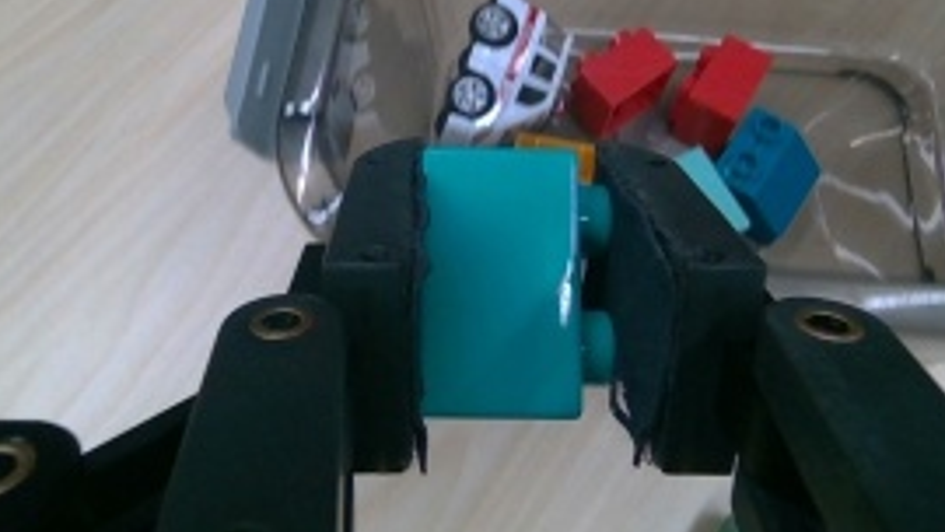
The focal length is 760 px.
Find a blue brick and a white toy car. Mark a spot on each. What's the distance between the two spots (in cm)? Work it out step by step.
Blue brick: at (771, 169), depth ≈ 25.9 cm
White toy car: at (505, 64), depth ≈ 26.9 cm
Gap across the image ≈ 9.7 cm
Depth gap = 26.9 - 25.9 = 1.0 cm
Total distance = √(gap across the image² + depth gap²) = √(9.7² + 1.0²) = 9.8 cm
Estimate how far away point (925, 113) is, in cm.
29.9
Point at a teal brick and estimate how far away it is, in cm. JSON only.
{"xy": [498, 281], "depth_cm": 8.7}
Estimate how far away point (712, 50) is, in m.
0.28
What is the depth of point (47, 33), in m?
0.34
